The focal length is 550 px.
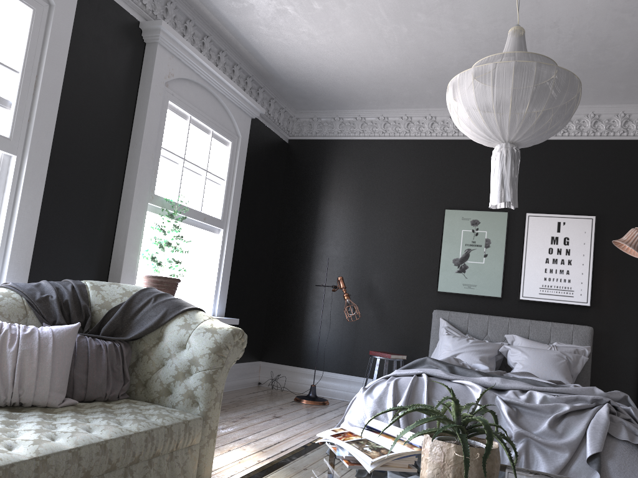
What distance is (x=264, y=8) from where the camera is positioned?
528 centimetres

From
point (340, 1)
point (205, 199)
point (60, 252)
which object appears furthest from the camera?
point (205, 199)

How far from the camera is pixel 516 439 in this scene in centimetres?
384

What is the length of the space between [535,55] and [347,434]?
7.86 ft

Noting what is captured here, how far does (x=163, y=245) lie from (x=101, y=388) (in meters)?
2.19

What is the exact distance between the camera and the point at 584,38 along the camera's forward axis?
5.15 metres

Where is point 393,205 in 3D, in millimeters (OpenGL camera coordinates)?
(990, 598, -7343)

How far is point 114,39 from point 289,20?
5.64 ft

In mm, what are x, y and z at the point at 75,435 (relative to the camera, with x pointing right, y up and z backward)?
(-1068, -814, -2424)

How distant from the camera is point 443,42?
18.1ft

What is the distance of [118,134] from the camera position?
4760 millimetres

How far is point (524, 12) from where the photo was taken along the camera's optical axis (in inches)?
191

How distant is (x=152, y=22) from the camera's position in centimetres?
485

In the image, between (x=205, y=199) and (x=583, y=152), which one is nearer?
(x=205, y=199)

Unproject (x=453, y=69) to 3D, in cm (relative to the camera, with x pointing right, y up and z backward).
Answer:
(148, 199, -607)

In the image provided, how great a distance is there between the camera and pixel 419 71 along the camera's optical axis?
6227 millimetres

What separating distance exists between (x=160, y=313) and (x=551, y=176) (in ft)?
16.9

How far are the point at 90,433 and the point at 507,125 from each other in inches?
107

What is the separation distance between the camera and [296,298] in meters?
7.62

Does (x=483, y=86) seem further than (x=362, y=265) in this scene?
No

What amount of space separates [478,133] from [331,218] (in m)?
4.36

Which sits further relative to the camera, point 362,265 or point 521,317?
point 362,265

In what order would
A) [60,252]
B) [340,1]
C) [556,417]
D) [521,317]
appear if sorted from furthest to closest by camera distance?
[521,317] > [340,1] > [60,252] > [556,417]
